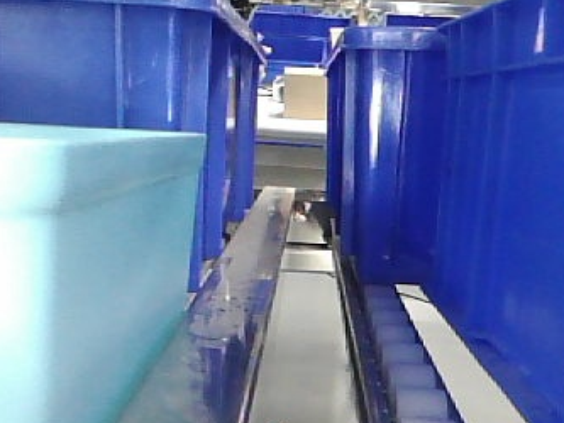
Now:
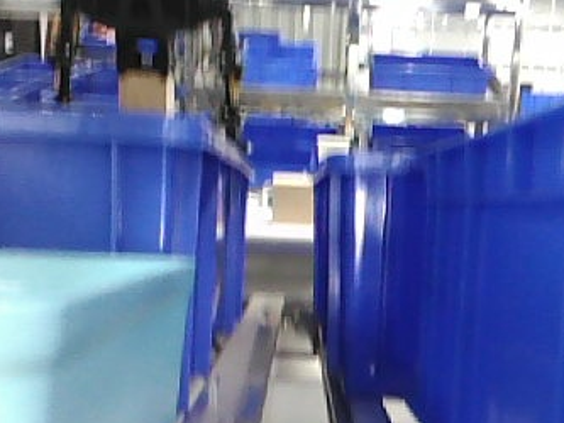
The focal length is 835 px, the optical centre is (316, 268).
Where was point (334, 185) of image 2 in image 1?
[350, 60]
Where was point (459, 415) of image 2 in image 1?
[476, 296]
